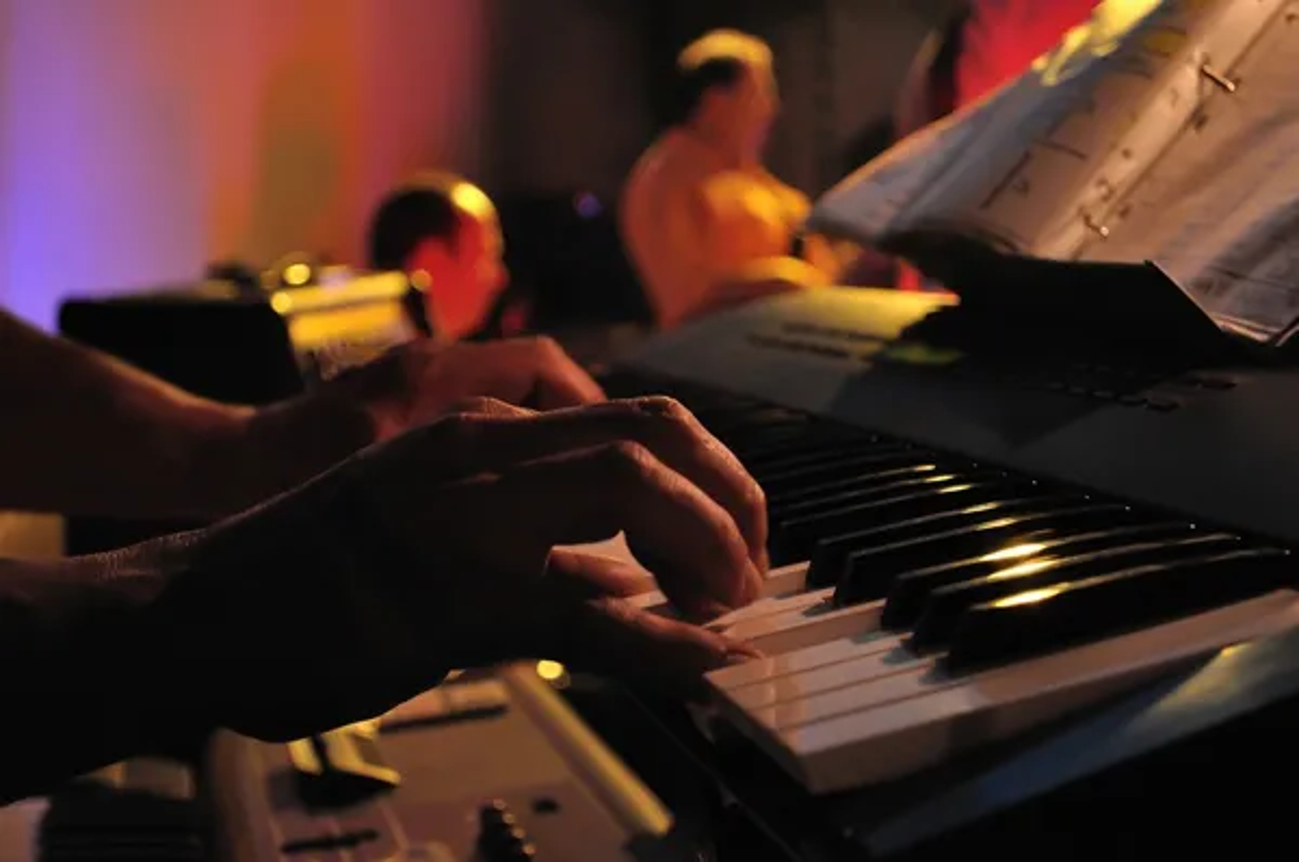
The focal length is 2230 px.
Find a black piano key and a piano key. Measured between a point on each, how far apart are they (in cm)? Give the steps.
Black piano key: pixel (1111, 605), depth ≈ 50.5 cm
Piano key: pixel (1051, 577), depth ≈ 52.1 cm
Gap in the image plane ≈ 1.2 cm
Depth gap = 52.1 − 50.5 = 1.6 cm
Total distance = √(gap in the image plane² + depth gap²) = √(1.2² + 1.6²) = 2.0 cm
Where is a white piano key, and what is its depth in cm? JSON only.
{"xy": [830, 676], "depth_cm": 49.5}
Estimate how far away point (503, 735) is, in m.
0.763
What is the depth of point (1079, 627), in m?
0.500
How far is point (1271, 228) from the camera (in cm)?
63.8
